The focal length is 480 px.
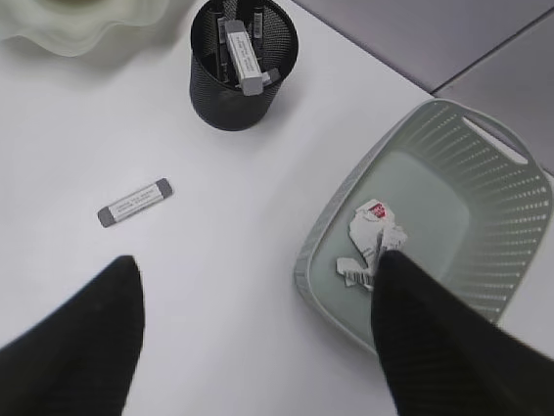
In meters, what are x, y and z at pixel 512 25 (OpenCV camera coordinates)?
(0.186, -0.144, 0.382)

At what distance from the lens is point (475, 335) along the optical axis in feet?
0.275

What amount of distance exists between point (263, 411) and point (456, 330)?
360 millimetres

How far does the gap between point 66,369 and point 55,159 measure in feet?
1.210

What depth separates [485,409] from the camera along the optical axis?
0.229 feet

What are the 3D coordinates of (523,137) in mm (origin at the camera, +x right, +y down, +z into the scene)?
(246, -71, 487)

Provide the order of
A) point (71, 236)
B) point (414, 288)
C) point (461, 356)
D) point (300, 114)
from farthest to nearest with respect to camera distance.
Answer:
point (300, 114) > point (71, 236) > point (414, 288) > point (461, 356)

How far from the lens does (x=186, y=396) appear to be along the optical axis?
0.400 m

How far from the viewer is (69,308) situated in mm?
90

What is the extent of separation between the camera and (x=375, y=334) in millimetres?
123

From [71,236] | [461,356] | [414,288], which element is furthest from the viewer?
[71,236]

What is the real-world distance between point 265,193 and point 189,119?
3.75 inches

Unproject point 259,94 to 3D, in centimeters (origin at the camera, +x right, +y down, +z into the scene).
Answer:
(-1.3, -8.6, 36.1)

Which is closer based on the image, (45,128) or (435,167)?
(45,128)

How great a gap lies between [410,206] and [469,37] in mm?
156

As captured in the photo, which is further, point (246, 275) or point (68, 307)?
point (246, 275)

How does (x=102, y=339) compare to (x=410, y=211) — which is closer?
(x=102, y=339)

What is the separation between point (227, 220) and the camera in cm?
42.4

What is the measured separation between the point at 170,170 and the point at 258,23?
145mm

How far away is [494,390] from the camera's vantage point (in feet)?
0.224

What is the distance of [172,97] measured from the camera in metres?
0.428

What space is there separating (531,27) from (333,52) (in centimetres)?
17.1

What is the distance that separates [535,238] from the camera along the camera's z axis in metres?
0.390
